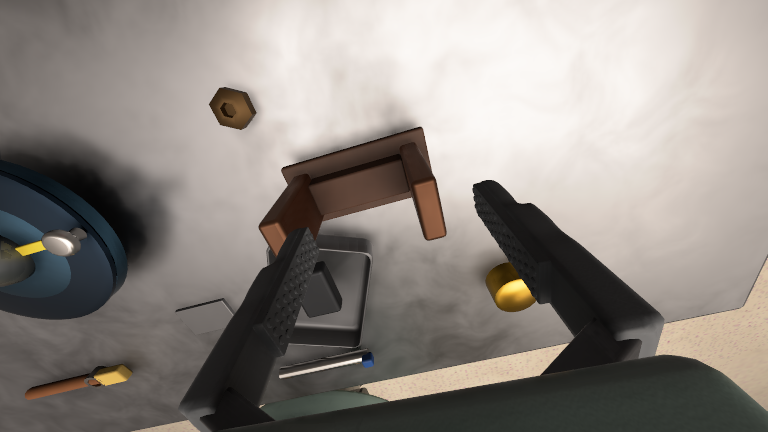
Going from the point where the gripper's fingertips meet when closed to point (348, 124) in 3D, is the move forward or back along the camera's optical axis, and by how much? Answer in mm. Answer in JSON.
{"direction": "forward", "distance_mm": 95}

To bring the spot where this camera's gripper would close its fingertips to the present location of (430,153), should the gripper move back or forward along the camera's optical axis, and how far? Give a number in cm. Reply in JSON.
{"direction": "forward", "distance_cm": 10.9}

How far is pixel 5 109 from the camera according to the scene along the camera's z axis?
0.710ft

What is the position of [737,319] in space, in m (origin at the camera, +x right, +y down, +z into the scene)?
(2.075, 0.607, 1.608)

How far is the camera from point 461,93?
0.727 feet

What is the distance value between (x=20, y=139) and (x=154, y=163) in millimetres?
103

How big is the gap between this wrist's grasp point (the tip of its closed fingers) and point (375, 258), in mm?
169

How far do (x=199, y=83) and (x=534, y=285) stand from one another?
0.852 feet

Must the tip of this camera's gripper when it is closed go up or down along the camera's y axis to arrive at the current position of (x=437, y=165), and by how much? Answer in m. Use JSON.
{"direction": "up", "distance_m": 0.048}

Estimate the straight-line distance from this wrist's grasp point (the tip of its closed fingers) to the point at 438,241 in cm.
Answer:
16.6

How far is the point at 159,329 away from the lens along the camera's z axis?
0.338 metres

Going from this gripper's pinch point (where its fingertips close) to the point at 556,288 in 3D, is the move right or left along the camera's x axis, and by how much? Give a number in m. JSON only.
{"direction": "right", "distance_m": 0.043}

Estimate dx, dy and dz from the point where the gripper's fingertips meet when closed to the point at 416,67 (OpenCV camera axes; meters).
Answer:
(0.021, -0.116, 0.077)

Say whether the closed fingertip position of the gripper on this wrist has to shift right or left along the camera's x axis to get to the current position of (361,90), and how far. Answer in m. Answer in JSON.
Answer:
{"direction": "left", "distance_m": 0.022}

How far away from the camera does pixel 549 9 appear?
19.7 centimetres

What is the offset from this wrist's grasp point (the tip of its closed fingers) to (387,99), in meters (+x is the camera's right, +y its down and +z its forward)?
(-0.001, -0.096, 0.087)

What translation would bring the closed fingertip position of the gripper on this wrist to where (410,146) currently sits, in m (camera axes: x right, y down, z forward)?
(0.016, -0.053, 0.070)

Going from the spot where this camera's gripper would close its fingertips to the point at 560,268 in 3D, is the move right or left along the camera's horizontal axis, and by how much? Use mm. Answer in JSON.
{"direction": "right", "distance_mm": 41}

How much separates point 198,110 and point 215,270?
167mm

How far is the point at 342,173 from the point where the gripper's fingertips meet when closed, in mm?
94
